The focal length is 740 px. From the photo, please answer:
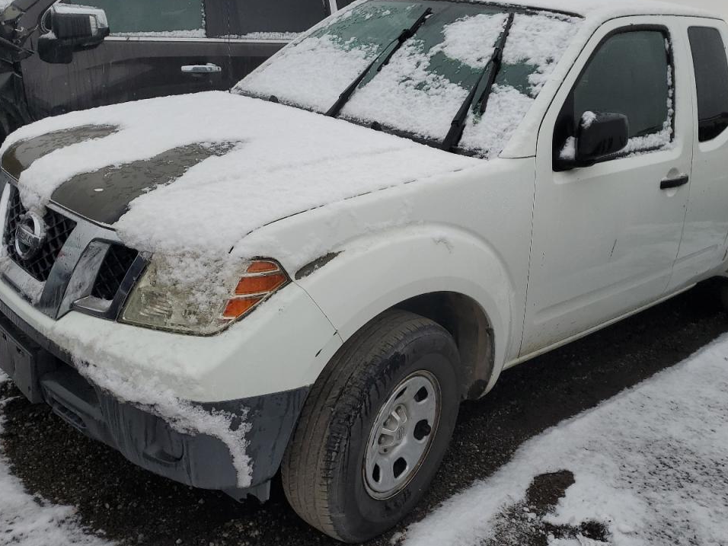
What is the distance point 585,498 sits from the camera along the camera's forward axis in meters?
2.77

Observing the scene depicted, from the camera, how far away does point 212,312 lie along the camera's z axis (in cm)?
196

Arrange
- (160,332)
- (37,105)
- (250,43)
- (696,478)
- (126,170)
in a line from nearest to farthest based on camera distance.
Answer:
(160,332) → (126,170) → (696,478) → (37,105) → (250,43)

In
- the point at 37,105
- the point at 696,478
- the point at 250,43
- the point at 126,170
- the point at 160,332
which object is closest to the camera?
the point at 160,332

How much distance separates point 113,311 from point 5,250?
73cm

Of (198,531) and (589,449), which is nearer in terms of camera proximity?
(198,531)

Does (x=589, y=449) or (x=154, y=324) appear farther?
(x=589, y=449)

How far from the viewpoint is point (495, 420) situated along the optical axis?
3.33 m

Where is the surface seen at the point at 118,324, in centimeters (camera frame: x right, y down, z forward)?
(-66, 14, 205)

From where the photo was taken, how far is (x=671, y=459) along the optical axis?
122 inches

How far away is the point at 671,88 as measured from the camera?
322cm

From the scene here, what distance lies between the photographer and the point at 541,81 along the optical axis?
2676 mm

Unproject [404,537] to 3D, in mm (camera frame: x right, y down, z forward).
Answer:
(142, 906, 2560)

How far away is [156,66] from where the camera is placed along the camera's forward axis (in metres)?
4.80

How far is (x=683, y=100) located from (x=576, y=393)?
4.86 ft

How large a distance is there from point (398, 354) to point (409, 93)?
1.18 meters

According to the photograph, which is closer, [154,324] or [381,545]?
[154,324]

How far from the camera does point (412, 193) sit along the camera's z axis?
7.43 ft

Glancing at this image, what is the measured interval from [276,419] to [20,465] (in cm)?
128

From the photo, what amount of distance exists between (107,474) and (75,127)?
51.3 inches

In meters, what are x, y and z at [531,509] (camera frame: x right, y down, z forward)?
(0.61, 0.86, 2.70)

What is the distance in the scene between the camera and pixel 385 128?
2.83 metres

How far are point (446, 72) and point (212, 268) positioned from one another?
141 cm
